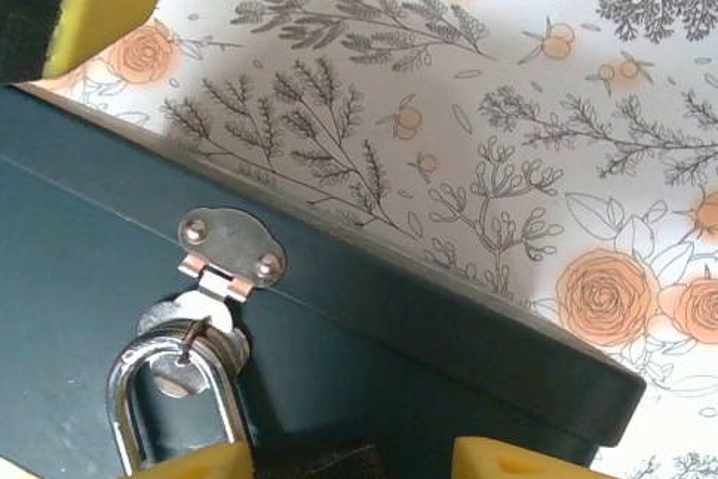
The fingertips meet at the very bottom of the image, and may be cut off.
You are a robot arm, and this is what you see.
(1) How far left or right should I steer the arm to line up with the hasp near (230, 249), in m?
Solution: Left by 0.023 m
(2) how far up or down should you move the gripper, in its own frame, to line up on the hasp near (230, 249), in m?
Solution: Up by 0.024 m
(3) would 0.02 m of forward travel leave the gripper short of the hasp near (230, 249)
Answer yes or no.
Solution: Yes
